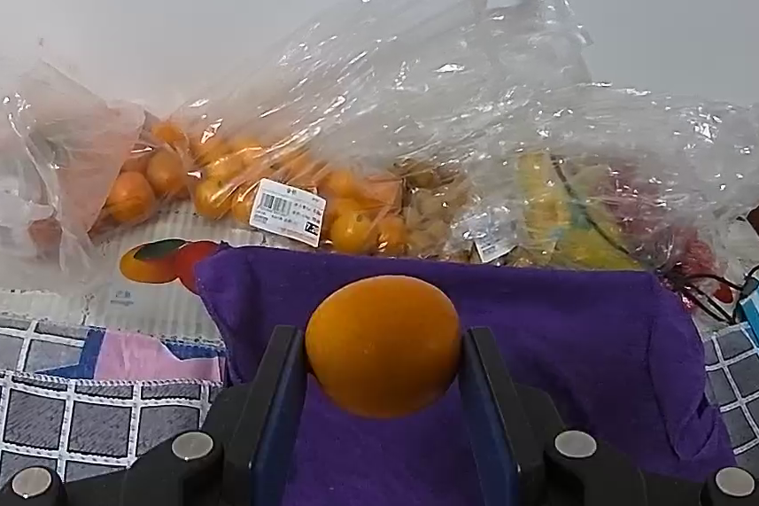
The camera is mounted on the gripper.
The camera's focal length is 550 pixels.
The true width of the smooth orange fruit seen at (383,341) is 3.2 cm.
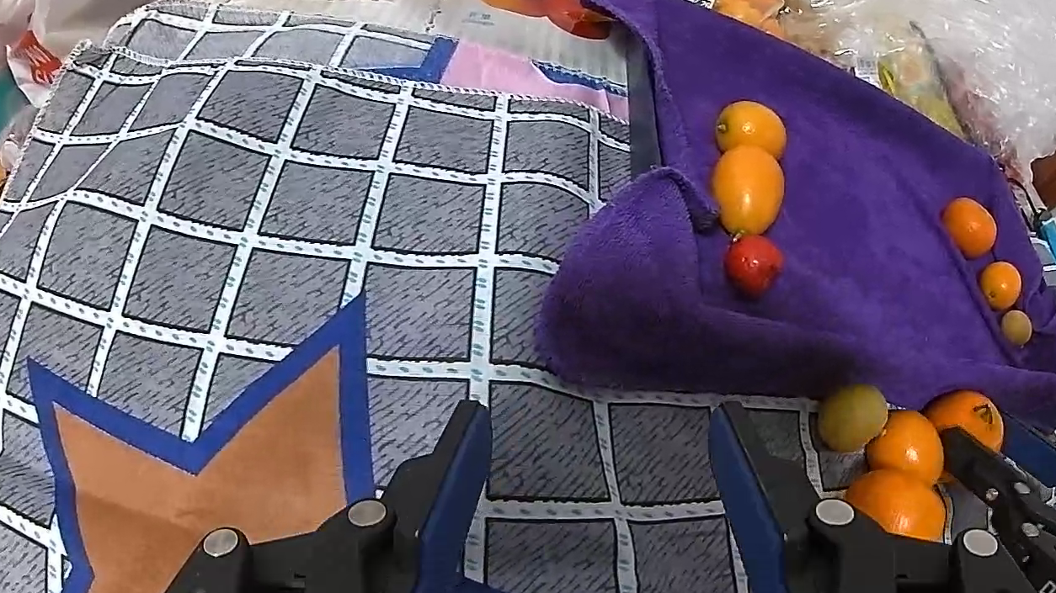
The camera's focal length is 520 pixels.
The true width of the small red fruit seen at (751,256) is 2.2 cm.
